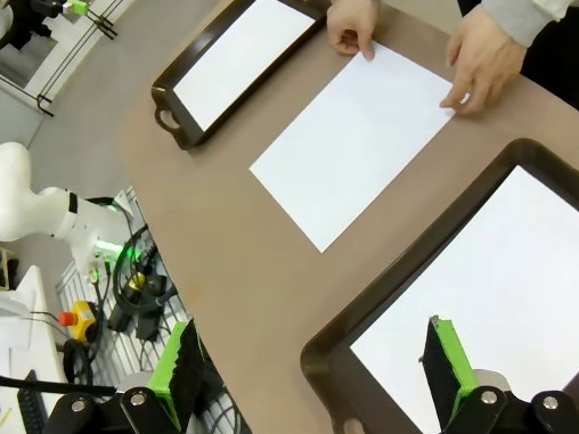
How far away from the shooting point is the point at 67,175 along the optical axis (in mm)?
3073

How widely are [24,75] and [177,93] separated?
3.946 m

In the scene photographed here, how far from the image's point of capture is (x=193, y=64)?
2.858ft

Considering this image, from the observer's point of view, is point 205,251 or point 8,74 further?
point 8,74

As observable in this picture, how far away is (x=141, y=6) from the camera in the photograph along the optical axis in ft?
11.735

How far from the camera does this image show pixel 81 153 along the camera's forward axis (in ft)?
10.009

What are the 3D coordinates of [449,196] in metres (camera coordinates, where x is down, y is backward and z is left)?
(-0.025, -0.478, -0.196)

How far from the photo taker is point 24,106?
373.4 centimetres

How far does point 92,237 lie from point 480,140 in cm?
86.3

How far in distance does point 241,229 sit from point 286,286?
12.9 cm

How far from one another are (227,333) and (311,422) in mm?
184

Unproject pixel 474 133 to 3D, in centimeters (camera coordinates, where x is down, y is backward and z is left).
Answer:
(-10.6, -48.4, -23.7)

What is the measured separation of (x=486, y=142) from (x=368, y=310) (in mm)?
256

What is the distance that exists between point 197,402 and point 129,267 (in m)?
0.384

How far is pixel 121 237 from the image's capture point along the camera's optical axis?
3.183 ft

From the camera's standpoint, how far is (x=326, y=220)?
0.560 meters

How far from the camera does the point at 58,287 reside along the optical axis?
3.764 ft

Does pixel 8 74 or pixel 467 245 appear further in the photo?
pixel 8 74

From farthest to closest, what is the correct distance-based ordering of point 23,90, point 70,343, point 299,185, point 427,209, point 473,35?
point 23,90, point 70,343, point 299,185, point 427,209, point 473,35

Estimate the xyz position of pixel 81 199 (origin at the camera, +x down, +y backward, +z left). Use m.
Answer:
(-0.038, -0.899, 0.499)

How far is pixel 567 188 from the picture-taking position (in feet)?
1.283

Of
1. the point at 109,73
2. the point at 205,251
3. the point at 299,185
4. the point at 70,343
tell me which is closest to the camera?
the point at 299,185

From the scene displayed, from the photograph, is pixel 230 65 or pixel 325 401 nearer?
pixel 325 401
